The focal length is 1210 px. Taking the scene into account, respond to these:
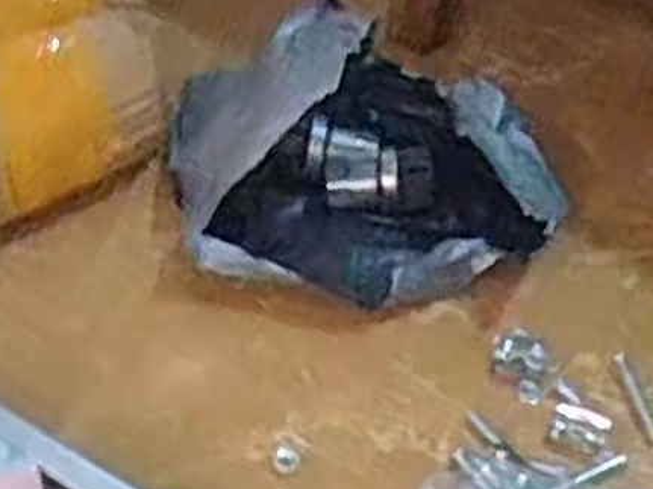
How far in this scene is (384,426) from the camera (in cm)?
63.3

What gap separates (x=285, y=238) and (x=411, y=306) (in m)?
0.100

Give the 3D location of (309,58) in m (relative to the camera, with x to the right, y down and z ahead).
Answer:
(-0.009, -0.106, 0.697)

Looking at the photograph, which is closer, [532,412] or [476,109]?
[532,412]

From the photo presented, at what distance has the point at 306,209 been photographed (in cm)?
75.3

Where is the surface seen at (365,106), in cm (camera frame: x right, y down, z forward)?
(2.5, -8.6, 75.9)

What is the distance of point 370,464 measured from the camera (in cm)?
62.0

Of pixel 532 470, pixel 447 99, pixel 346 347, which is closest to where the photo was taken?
pixel 532 470

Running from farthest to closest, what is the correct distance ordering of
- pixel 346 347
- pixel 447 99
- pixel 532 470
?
pixel 447 99 → pixel 346 347 → pixel 532 470

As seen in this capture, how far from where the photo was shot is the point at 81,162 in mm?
710

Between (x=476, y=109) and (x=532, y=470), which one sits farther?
(x=476, y=109)

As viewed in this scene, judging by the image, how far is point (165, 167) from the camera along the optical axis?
745 millimetres

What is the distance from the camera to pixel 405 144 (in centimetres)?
74.5

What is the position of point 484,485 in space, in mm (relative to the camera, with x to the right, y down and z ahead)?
(79, 121, 604)

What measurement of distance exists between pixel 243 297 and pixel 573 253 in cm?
20.7

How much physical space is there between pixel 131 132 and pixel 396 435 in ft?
0.781

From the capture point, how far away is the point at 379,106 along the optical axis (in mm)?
756

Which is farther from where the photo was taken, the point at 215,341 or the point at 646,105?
the point at 646,105

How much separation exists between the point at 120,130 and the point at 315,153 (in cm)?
12.3

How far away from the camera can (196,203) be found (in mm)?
708

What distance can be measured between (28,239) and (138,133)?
0.094 metres

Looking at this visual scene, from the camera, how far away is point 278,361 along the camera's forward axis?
67.8cm

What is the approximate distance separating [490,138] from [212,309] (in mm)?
189
